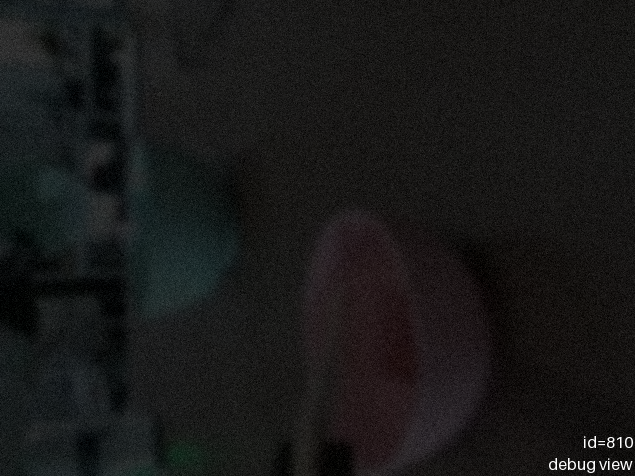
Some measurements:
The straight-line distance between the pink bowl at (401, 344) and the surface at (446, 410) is 83 millimeters.
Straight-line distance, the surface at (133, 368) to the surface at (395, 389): 1498 millimeters.
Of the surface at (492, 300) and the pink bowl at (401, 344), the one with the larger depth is the pink bowl at (401, 344).
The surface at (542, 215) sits 250 millimeters from the camera.
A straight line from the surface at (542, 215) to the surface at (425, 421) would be 95 millimeters long.
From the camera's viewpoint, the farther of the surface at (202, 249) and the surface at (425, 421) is the surface at (202, 249).
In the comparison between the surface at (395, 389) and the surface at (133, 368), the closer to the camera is the surface at (395, 389).
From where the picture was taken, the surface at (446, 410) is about 245 millimeters away.
